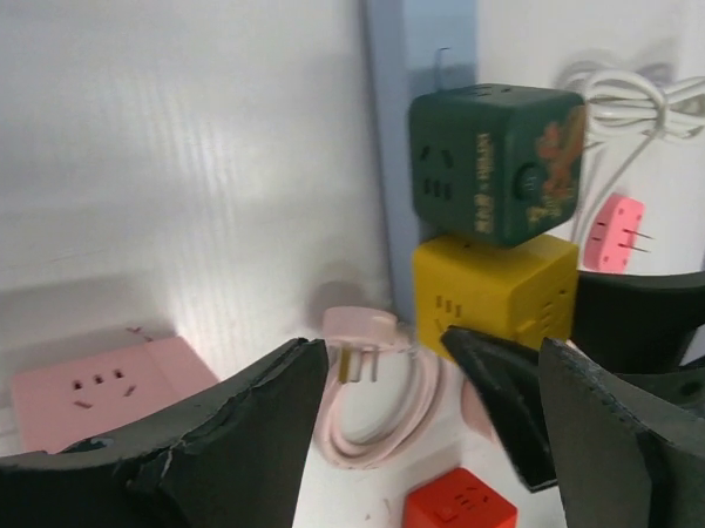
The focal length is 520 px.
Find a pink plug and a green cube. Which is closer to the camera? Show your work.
Pink plug: pixel (610, 243), depth ≈ 41.5 cm
Green cube: pixel (496, 143), depth ≈ 19.4 cm
Comparison: 19.4 < 41.5
Closer to the camera: green cube
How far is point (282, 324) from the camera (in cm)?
25.0
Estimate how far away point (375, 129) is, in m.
0.25
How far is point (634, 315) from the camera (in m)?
0.25
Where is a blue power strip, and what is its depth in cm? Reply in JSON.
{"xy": [424, 29], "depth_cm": 22.2}
